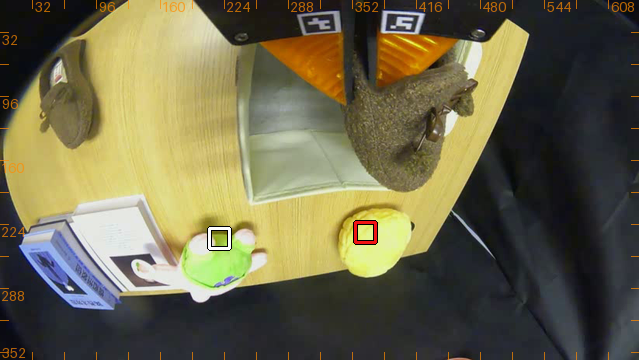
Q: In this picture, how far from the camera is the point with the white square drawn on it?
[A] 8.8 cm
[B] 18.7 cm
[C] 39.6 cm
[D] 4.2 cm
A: [C]
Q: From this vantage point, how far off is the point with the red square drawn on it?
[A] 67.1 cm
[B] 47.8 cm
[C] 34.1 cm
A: [B]
